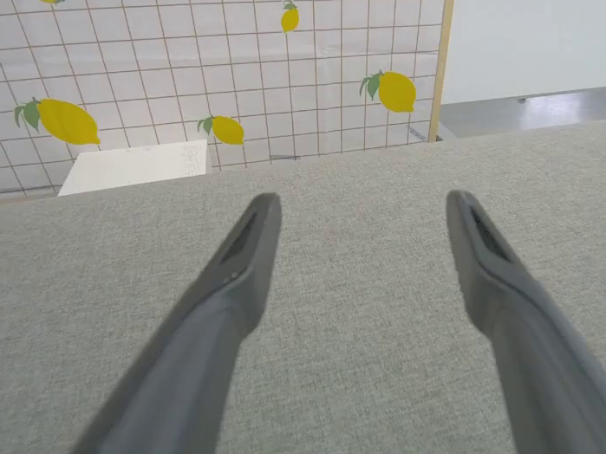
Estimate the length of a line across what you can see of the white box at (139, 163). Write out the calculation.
Real span ≈ 22.4 cm
Endpoints: (67, 174), (207, 153)
Span in the image = √((207 − 67)² + (174 − 153)²) = 142 px
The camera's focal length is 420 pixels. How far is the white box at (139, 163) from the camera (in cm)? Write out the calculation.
Distance = focal length × real span / span in the image = 420 × 22.4 / 142 = 66.3 cm
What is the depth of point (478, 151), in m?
0.329
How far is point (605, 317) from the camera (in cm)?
18.6
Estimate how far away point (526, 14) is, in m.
1.003
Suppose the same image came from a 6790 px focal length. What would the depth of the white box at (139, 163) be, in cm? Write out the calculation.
Distance = focal length × real span / span in the image = 6790 × 22.4 / 142 = 1071.1 cm
